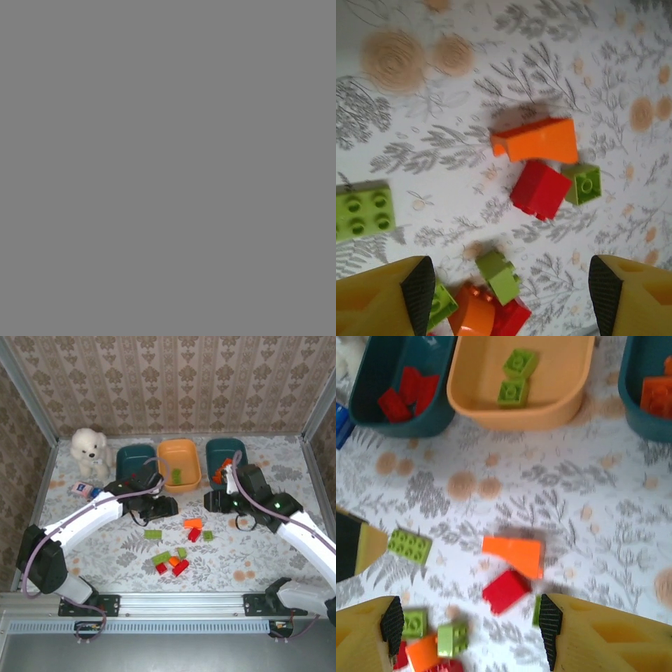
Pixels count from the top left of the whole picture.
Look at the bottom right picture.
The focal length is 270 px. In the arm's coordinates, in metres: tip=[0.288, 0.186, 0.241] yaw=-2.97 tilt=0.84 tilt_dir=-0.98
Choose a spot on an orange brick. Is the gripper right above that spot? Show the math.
Orange brick: at (515, 553)
Where the gripper would land: (558, 595)
Offset right in the image ≈ -0.034 m
Offset up in the image ≈ 0.043 m
Image right, in the arm's axes = (cos(yaw), sin(yaw)) = (cos(-2.97), sin(-2.97)) = (-0.985, -0.171)
Image up, in the arm's axes = (-sin(yaw), cos(yaw)) = (0.171, -0.985)
Move = offset right × image right + offset up × image up = -0.034 × (-0.985, -0.171) + 0.043 × (0.171, -0.985) = (0.041, -0.037) m
Goal = tip + move = (0.288, 0.186) + (0.041, -0.037) = (0.329, 0.149) m
Distance to move = √(0.041² + (-0.037)²) = 0.055 m
Lined up (within 0.02 m)? 0.055 ≥ 0.02, so no
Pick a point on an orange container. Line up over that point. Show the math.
Orange container: at (522, 416)
Where the gripper would land: (558, 595)
Offset right in the image ≈ -0.007 m
Offset up in the image ≈ 0.183 m
Image right, in the arm's axes = (cos(yaw), sin(yaw)) = (cos(-2.97), sin(-2.97)) = (-0.985, -0.171)
Image up, in the arm's axes = (-sin(yaw), cos(yaw)) = (0.171, -0.985)
Move = offset right × image right + offset up × image up = -0.007 × (-0.985, -0.171) + 0.183 × (0.171, -0.985) = (0.038, -0.179) m
Goal = tip + move = (0.288, 0.186) + (0.038, -0.179) = (0.326, 0.007) m
Distance to move = √(0.038² + (-0.179)²) = 0.183 m
Lined up before moving (within 0.02 m)? 0.183 ≥ 0.02, so no
